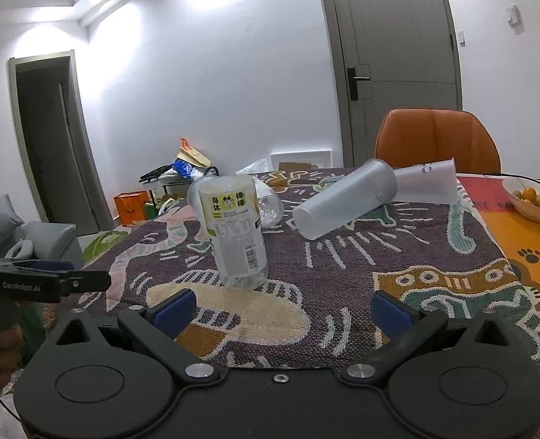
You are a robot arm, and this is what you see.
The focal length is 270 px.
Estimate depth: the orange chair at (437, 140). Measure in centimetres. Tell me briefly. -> From the viewpoint of this photo, the orange chair at (437, 140) is 80.0 centimetres away.
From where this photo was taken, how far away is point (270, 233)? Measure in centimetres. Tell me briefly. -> Point (270, 233) lies at roughly 44.4 centimetres from the camera.
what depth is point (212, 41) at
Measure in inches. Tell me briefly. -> The distance between the lens and point (212, 41) is 66.9 inches.
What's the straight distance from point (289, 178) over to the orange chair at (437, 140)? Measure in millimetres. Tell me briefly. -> Straight-line distance, point (289, 178) to the orange chair at (437, 140): 575 millimetres.
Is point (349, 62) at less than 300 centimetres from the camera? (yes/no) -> yes
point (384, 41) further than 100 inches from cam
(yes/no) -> no
